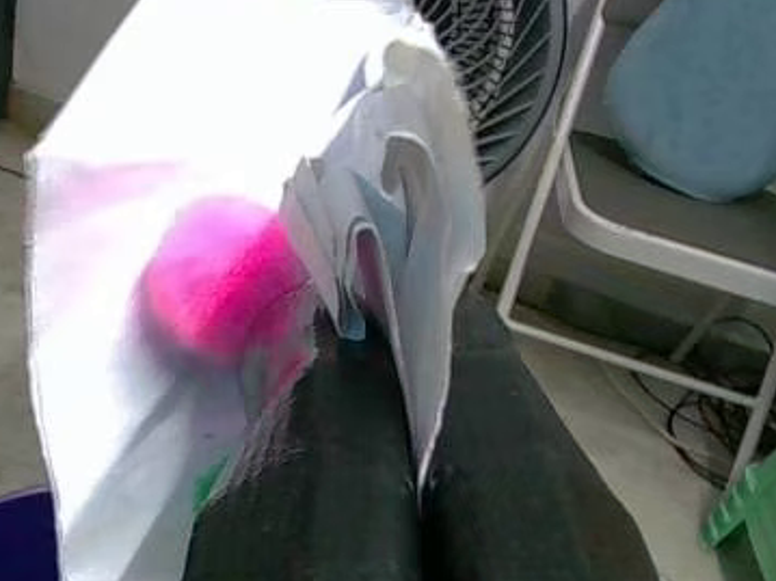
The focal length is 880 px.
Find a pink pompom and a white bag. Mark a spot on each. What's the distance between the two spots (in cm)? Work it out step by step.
Pink pompom: at (223, 275), depth ≈ 11.2 cm
White bag: at (305, 106), depth ≈ 12.6 cm
Gap in the image plane ≈ 2.6 cm
Depth gap = 12.6 − 11.2 = 1.4 cm
Distance = √(gap in the image plane² + depth gap²) = √(2.6² + 1.4²) = 3.0 cm
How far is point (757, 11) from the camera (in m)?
1.15
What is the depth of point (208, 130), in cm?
12.2
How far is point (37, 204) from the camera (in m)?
0.11
